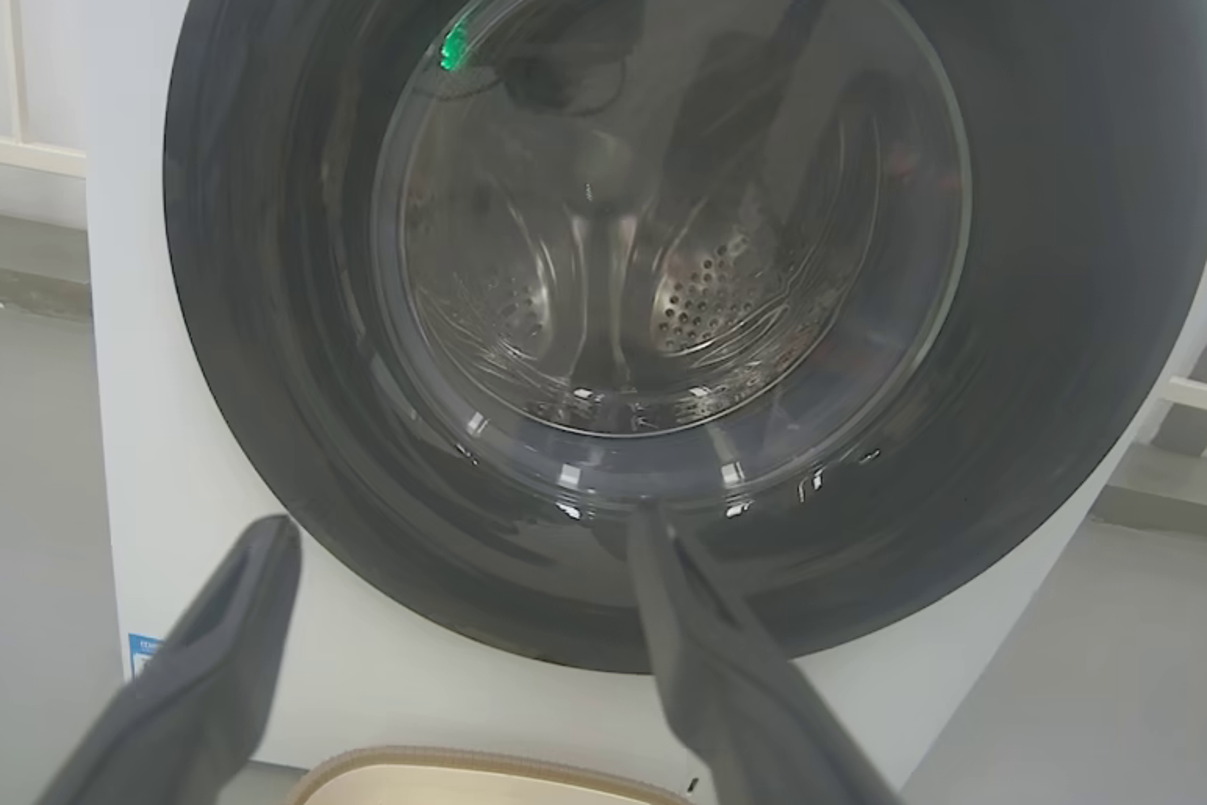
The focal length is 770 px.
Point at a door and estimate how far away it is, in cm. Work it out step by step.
Position in the image: (1081, 208)
Edge pixels: (172, 261), (1203, 261)
Apparent span = 1203 - 172 = 1031 px
Real span ~ 47.8 cm
Distance = focal length * real span / apparent span = 770 * 47.8 / 1031 = 35.7 cm
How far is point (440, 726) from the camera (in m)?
0.568
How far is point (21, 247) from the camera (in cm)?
133.3
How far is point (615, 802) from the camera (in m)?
0.509
